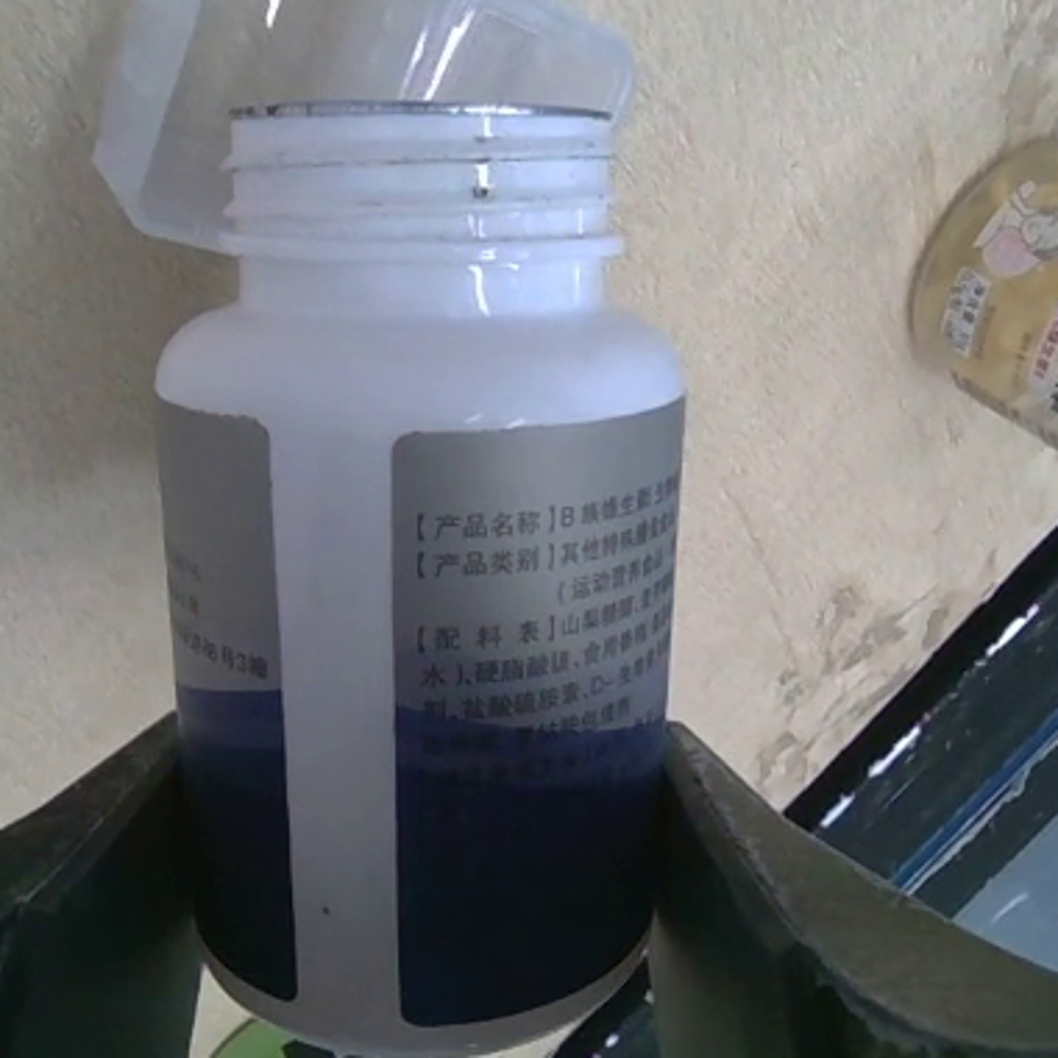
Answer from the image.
To grasp the white bottle, what opening width is needed? Say it as you would aloud.
five centimetres
How long would the white bottle be if I held it up to a ruler? Say it as you would aloud.
eight centimetres
How far does the grey-and-dark-blue printed label at pixel column 538, row 508 lie from the point of view of this shot? Say it as you would aloud.
ten centimetres
